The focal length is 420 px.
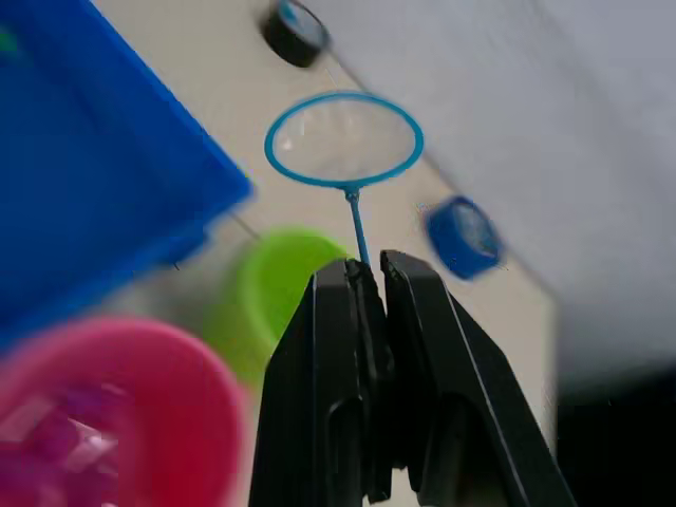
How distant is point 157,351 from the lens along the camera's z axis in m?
0.203

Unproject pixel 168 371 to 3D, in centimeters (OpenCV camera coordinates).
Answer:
(-8.6, 6.0, 21.0)

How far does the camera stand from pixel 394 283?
78 millimetres

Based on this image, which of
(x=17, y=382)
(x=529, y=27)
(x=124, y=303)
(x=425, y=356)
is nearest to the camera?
(x=425, y=356)

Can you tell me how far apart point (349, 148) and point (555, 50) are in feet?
1.529

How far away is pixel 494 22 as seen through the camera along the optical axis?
20.46 inches

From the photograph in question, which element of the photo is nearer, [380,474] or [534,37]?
[380,474]

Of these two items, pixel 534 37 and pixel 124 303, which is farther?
pixel 534 37

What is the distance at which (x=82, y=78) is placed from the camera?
30.1 centimetres

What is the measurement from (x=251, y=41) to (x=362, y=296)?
0.505 meters

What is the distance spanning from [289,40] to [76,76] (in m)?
0.292

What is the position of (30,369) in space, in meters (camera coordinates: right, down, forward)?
(-0.126, 0.048, 0.168)

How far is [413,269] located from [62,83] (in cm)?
34.6

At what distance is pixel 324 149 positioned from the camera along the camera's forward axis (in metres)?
0.194

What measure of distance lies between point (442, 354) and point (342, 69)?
624 millimetres

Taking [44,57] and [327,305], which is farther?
[44,57]

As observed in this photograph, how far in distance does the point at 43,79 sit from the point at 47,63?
0.013 metres

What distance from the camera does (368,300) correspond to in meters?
0.076

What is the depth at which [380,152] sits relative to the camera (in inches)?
7.66

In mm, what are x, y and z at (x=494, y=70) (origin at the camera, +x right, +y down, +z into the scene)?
(211, -244, 552)

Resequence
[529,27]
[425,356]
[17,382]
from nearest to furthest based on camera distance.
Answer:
[425,356], [17,382], [529,27]

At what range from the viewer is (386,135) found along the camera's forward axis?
206 mm

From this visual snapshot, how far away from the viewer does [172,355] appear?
0.673 feet
